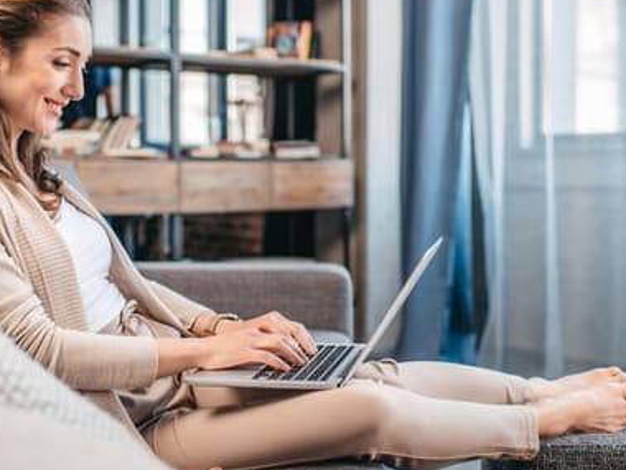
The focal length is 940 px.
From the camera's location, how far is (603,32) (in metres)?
3.21

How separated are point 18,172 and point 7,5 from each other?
10.4 inches

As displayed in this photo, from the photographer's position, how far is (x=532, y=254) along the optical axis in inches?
135

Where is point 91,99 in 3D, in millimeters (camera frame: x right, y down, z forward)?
(-966, -589, 4054)

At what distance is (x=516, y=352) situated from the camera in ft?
11.6

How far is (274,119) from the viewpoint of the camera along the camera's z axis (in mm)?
4128

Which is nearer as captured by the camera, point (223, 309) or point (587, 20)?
point (223, 309)

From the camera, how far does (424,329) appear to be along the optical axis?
365cm

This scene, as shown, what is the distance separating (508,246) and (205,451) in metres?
2.38

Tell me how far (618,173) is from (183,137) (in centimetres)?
285

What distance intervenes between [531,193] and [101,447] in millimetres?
2950

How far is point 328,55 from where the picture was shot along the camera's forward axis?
12.7 ft

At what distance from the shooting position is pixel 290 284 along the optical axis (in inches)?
83.6

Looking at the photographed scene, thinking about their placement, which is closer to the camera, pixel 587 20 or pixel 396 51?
pixel 587 20

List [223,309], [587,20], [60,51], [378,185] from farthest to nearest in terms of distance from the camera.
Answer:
[378,185]
[587,20]
[223,309]
[60,51]

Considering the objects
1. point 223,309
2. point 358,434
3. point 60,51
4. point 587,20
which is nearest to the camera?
point 358,434

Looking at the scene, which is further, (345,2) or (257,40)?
(257,40)

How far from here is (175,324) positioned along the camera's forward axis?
1.69m

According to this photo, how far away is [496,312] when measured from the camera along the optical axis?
3.51 metres

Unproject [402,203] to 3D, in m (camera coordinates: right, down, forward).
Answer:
(0.36, -0.12, 3.76)

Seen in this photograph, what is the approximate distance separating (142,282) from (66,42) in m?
0.44

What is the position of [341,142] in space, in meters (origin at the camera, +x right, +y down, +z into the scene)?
(0.11, -0.37, 3.75)

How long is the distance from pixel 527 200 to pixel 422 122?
50 cm
